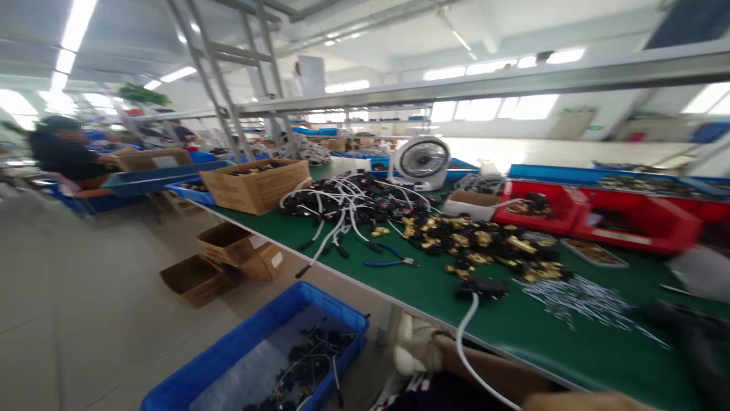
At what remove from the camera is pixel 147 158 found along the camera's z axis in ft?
3.562

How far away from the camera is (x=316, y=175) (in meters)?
1.474

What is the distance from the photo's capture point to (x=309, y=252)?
18.47 inches

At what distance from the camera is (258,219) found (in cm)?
70.2

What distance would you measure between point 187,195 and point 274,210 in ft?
1.363

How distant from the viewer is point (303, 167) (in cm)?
81.4

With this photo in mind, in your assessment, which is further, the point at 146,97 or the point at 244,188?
the point at 146,97

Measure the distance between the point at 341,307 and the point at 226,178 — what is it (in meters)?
0.787

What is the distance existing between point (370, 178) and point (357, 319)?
0.764m

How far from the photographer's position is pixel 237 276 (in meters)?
1.045

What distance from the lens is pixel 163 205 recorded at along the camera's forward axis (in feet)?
5.870

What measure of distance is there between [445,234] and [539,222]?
26.5 centimetres

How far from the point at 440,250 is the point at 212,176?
2.434ft

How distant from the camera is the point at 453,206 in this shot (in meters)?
0.610

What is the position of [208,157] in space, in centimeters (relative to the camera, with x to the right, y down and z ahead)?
(-134.1, -54.2, 162.5)

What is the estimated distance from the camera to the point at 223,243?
0.981 meters

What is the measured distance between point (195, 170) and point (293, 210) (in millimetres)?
1032

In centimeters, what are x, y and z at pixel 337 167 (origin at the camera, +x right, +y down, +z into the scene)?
(-22.4, -39.5, 156.9)

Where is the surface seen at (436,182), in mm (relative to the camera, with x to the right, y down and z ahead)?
(317, -136, 898)
